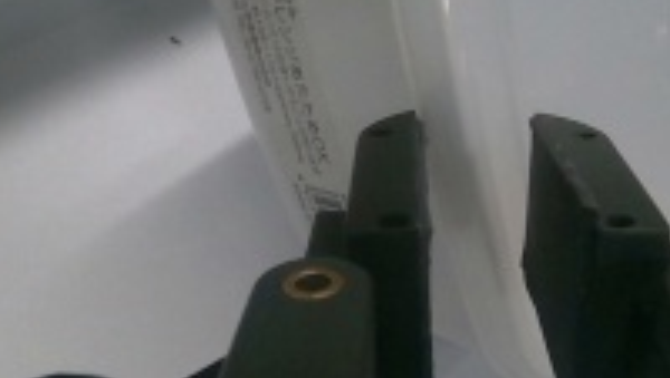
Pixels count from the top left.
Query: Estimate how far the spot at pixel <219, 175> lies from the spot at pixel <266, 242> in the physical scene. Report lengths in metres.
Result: 0.021 metres
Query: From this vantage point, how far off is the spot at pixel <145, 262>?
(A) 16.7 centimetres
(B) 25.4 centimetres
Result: A
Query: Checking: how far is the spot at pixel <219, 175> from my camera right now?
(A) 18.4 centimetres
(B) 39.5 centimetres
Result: A
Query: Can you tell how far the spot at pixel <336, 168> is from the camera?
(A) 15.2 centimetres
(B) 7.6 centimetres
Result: A
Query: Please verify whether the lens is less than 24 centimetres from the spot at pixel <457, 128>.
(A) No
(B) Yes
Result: B
